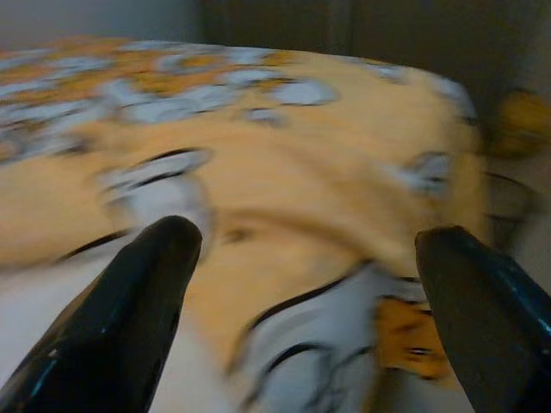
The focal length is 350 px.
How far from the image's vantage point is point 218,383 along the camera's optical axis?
0.225m

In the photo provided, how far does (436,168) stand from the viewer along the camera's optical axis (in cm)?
47.3

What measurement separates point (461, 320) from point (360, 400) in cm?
24.9

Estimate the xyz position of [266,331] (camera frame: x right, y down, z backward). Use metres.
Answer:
(-0.009, 0.086, -0.246)

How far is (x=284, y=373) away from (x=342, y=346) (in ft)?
0.188

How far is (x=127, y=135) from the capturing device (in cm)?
37.9

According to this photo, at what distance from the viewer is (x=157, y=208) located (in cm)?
30.3

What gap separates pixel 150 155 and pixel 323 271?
0.209m

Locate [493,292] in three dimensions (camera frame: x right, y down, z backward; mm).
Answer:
(42, 17, -69)

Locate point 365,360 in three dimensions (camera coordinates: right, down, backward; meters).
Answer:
(0.072, 0.127, -0.293)

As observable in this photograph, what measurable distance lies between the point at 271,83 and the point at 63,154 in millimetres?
339

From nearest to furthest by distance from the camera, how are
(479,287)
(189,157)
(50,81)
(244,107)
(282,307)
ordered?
(479,287)
(282,307)
(189,157)
(244,107)
(50,81)

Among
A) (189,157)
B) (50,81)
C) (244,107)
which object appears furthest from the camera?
(50,81)

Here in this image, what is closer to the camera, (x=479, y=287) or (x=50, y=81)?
(x=479, y=287)

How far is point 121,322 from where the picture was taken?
6.0cm

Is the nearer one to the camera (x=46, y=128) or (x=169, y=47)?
(x=46, y=128)

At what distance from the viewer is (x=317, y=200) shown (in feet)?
1.014

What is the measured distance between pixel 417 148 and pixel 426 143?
0.032 metres

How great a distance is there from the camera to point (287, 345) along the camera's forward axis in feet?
0.805

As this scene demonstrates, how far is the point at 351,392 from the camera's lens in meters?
0.277

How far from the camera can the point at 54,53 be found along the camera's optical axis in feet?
2.910

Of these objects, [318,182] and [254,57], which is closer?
[318,182]

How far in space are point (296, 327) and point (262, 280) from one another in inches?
1.69
